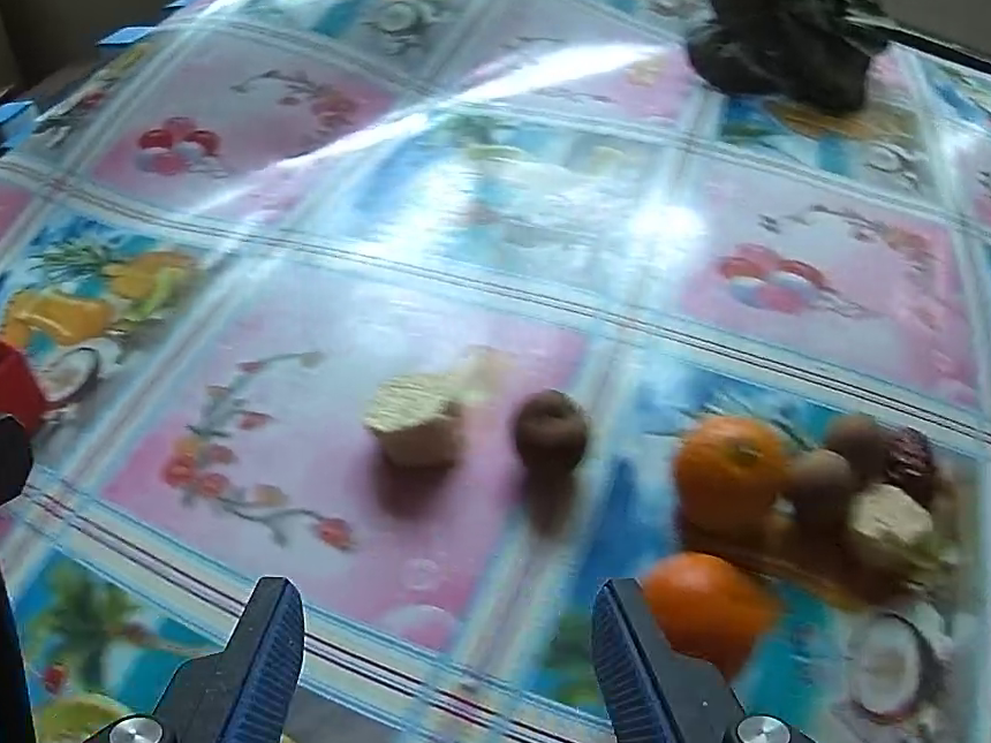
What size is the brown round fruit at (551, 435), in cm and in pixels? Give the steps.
Actual size: about 2.4 cm
Edge pixels: (551, 389), (551, 474)
Size in pixels = 474 - 389 = 85 px
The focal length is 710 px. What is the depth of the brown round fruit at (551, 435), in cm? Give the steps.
Depth = focal length * actual size / size in pixels = 710 * 2.4 / 85 = 20.0 cm
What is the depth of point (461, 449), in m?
0.216
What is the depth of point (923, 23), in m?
0.875
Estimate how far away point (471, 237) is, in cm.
28.2
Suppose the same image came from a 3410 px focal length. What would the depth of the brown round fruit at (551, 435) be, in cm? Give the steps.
Depth = focal length * actual size / size in pixels = 3410 * 2.4 / 85 = 96.3 cm
